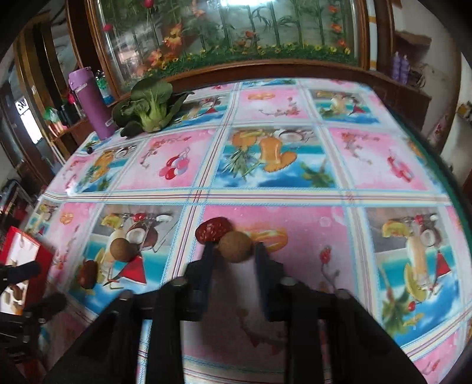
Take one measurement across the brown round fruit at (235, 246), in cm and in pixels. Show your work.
Real size ≈ 2.2 cm
Opposite edges: (234, 262), (236, 231)
Size in pixels = √((236 − 234)² + (262 − 231)²) = 31 px
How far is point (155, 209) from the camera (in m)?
0.172
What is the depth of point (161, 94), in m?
0.271
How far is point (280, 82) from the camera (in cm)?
33.8
